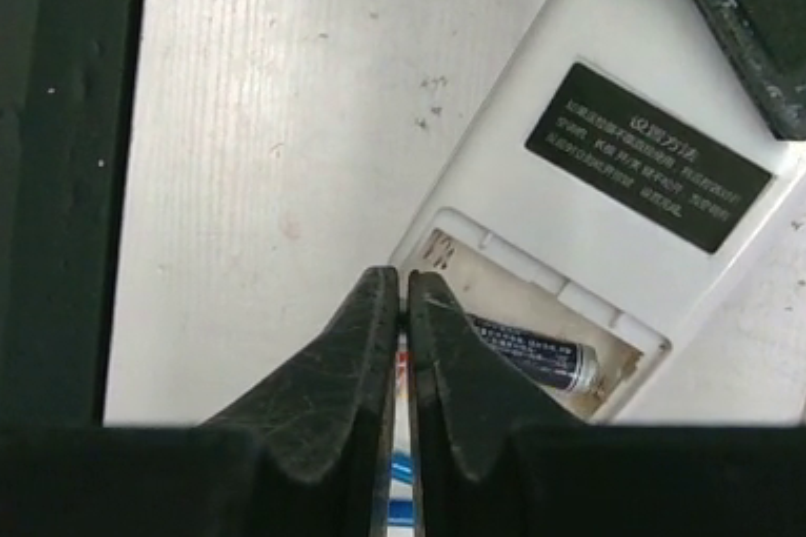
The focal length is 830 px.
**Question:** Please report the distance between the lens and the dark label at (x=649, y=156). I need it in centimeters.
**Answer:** 13.1 cm

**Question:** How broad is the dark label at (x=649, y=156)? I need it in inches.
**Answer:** 0.6 in

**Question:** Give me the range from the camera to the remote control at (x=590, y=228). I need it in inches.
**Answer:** 5.3 in

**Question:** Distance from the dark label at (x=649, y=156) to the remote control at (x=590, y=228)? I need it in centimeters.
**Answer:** 1.5 cm

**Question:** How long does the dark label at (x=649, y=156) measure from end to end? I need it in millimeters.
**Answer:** 36 mm

